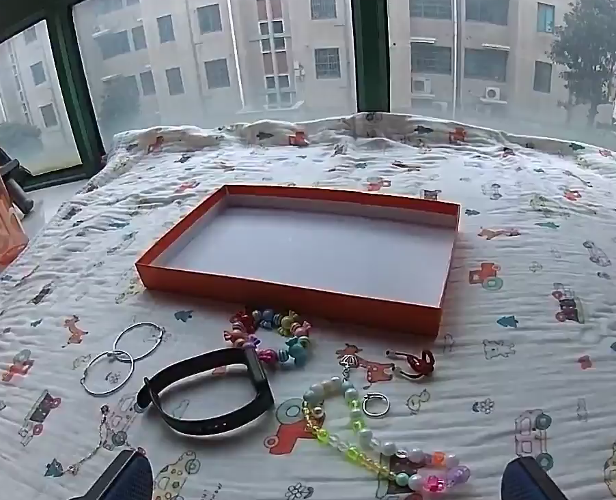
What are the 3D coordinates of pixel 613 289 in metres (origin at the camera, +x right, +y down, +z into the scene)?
(0.311, 0.026, 0.346)

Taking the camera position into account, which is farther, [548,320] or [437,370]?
[548,320]

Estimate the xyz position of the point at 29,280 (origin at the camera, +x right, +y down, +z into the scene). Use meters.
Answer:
(-0.381, 0.023, 0.485)

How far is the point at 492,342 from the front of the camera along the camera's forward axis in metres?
0.307

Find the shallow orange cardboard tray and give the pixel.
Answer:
(297, 283)

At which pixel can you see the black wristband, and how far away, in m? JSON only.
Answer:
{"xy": [212, 396], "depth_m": 0.289}

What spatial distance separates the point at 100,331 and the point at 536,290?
42.3cm

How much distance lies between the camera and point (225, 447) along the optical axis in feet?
0.817

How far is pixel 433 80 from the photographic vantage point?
2.256 ft

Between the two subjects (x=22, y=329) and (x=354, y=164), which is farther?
(x=354, y=164)

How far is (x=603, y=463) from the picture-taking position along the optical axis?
19.7 cm

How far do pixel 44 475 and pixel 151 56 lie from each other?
0.767 m

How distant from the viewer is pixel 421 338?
31.9 cm

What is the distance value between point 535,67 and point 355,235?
0.507 m

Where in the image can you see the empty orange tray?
[433,302]

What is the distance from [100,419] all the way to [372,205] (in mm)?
366

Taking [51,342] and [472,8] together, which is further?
[472,8]

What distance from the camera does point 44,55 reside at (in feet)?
2.449

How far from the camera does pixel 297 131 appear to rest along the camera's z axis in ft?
2.431

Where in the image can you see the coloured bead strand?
[378, 445]

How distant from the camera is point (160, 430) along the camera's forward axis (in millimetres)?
264
